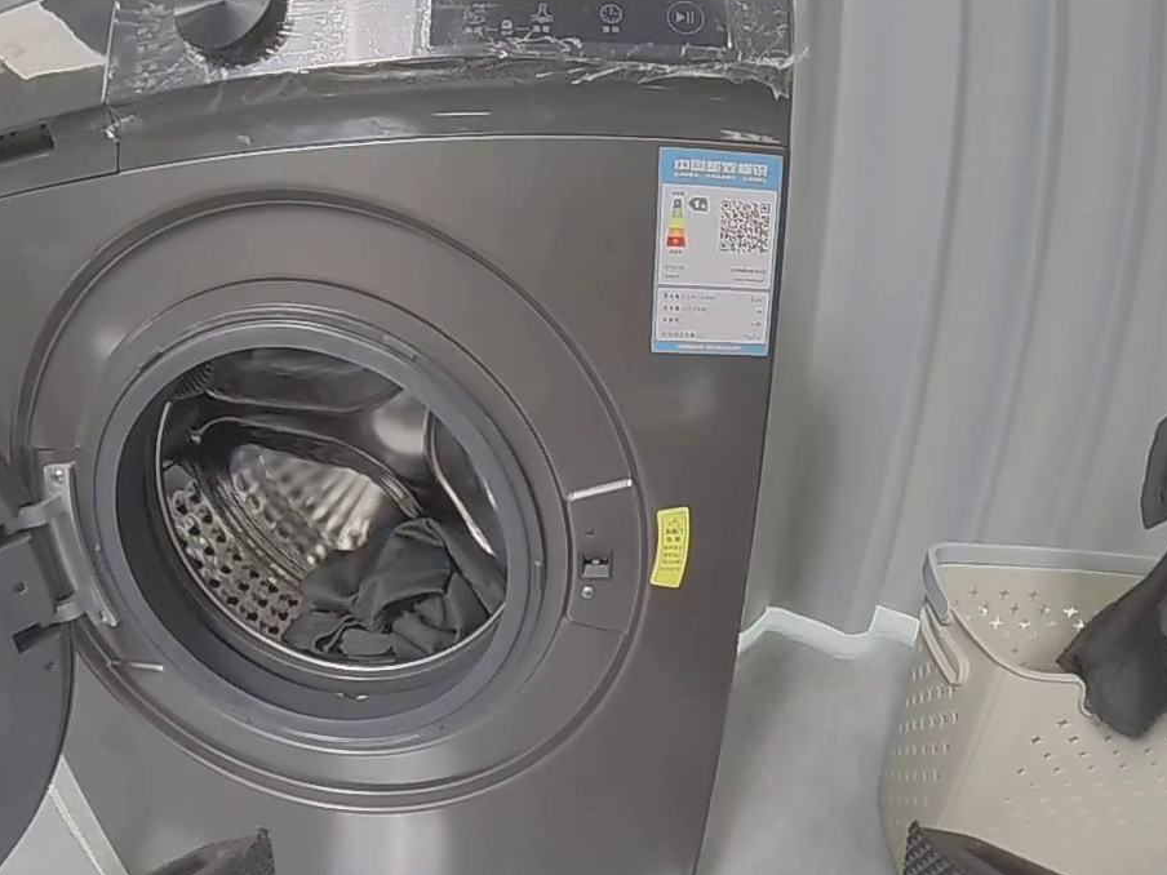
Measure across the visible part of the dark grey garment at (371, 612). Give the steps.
Physical span ≈ 19.0 cm
Edges: (300, 649), (485, 553)
Apparent span = sqrt((485 - 300)^2 + (649 - 553)^2) = 208 px
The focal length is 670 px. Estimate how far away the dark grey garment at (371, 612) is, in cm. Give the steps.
Distance from the camera = focal length * physical span / apparent span = 670 * 19.0 / 208 = 61.2 cm
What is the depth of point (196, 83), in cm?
29.4
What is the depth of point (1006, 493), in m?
1.058
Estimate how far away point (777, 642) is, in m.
1.144
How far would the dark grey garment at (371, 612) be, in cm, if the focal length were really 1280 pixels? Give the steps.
Distance from the camera = focal length * physical span / apparent span = 1280 * 19.0 / 208 = 116.9 cm
